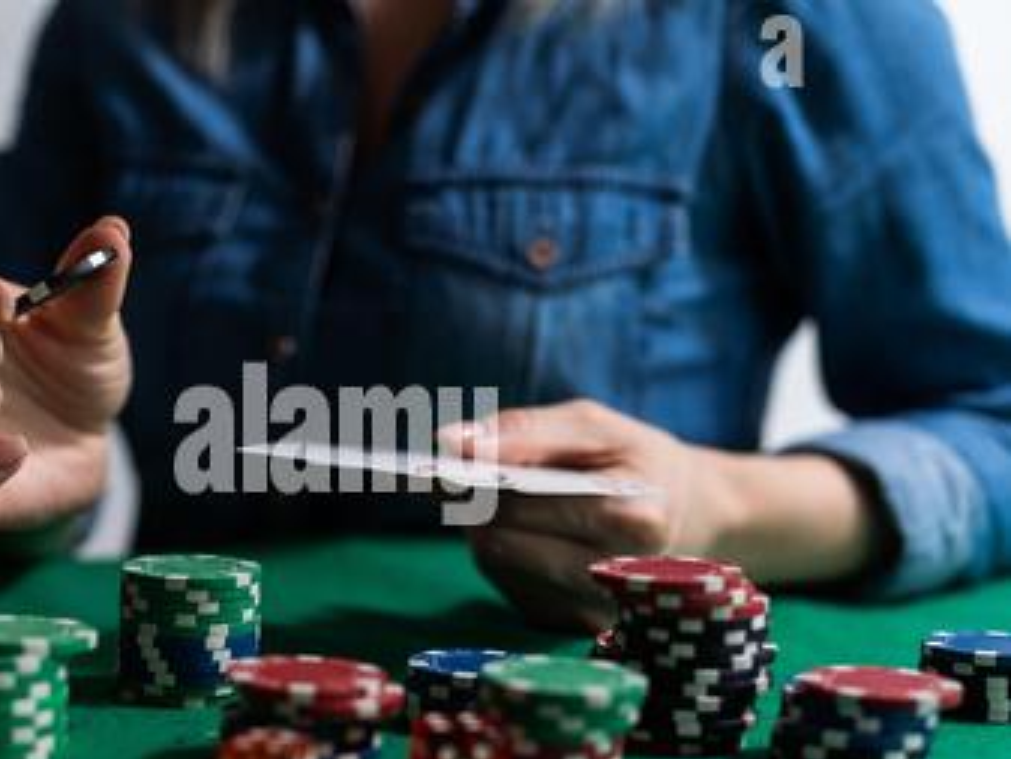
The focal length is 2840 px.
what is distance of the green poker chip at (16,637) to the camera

69 centimetres

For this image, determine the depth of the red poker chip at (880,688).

70 centimetres

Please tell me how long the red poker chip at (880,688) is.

4 centimetres

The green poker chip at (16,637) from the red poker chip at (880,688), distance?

21 centimetres

